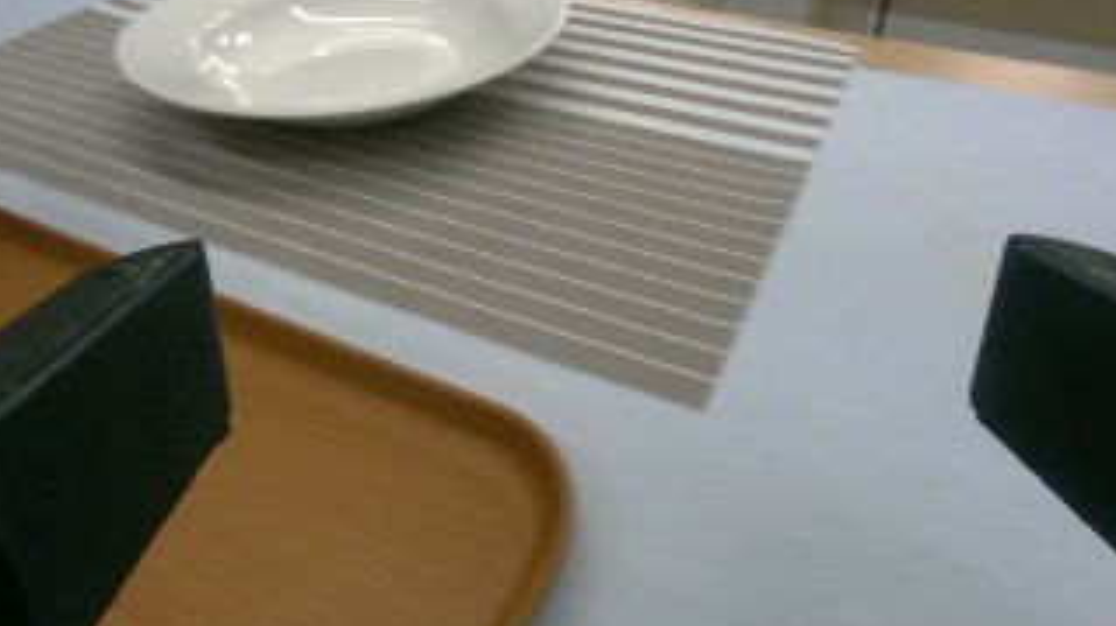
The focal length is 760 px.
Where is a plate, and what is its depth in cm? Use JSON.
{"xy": [327, 40], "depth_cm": 41.5}
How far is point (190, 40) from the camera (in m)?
0.37
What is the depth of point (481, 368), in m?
0.23
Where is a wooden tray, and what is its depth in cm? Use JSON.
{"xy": [348, 568], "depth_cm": 17.5}
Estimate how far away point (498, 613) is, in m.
0.17
